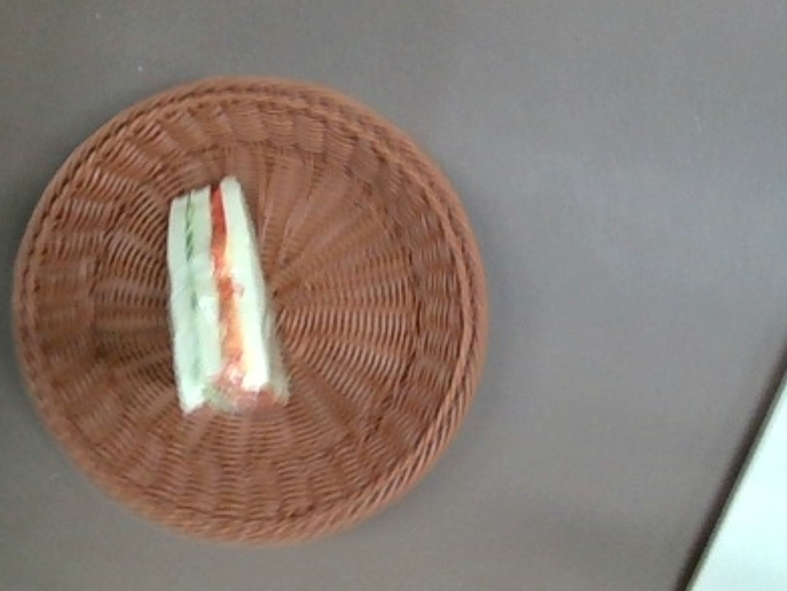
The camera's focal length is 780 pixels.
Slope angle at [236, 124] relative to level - 53 deg
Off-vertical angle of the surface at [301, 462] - 59 deg
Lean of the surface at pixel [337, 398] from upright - 89 deg
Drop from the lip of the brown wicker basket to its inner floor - 4 cm
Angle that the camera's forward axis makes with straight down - 10 deg
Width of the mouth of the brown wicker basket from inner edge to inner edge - 28 cm
